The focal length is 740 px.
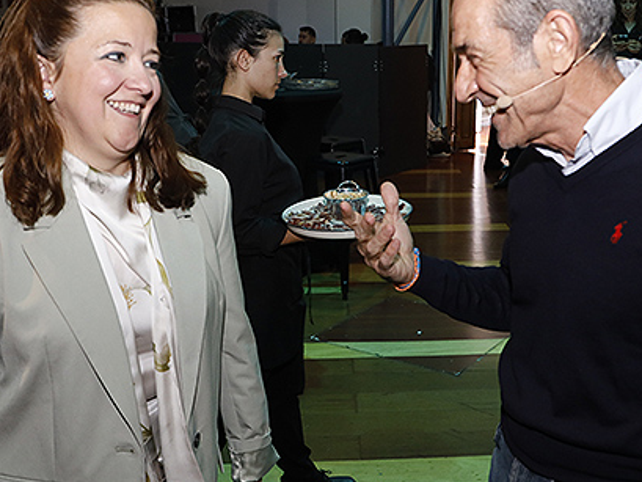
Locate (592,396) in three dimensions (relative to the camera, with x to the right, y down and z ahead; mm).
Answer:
(419, 240, 1132)

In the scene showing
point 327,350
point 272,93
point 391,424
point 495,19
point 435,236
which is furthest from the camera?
point 435,236

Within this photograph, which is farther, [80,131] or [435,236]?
[435,236]

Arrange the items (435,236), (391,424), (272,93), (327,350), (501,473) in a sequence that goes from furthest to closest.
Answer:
(435,236), (327,350), (391,424), (272,93), (501,473)

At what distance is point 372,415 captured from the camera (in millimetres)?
3131

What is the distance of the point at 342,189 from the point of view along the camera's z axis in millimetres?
2700

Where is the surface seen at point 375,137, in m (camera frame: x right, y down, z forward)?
(0.56, -1.05, 7.48)

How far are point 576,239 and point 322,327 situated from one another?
301cm

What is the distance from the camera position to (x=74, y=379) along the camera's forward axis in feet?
3.96

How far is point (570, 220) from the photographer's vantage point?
44.4 inches

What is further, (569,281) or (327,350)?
(327,350)

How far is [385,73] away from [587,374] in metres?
6.55

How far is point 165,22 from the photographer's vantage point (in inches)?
351

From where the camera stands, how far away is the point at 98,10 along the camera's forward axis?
1212mm

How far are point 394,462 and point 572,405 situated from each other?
5.71 ft

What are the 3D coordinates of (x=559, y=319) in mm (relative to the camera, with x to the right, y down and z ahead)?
(375, 123, 1153)

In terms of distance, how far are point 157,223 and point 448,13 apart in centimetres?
898

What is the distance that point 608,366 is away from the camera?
1.11 metres

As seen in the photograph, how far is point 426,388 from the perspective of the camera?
3.35 meters

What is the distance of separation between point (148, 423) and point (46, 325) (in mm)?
253

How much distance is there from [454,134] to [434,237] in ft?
13.7

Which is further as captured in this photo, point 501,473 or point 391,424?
point 391,424

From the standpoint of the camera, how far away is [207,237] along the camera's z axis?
55.1 inches
